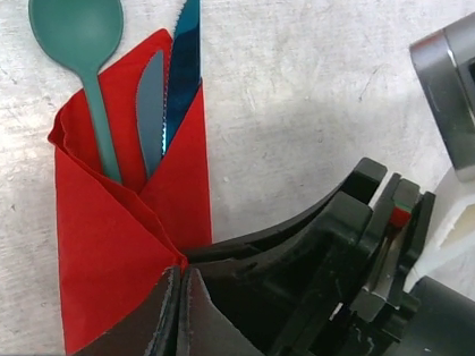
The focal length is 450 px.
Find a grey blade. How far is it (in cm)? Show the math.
Position in the image: (150, 101)
Edges: (148, 176), (153, 57)
Size in the image = √((153 - 148)² + (176 - 57)²) = 119 px
Real size ≈ 5.9 cm
Depth = focal length · real size / size in the image = 450 · 5.9 / 119 = 22.3 cm
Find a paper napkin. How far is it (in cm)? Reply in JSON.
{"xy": [118, 254], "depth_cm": 18.2}
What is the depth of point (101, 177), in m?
0.202
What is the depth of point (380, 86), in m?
0.266
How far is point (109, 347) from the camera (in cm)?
8.1
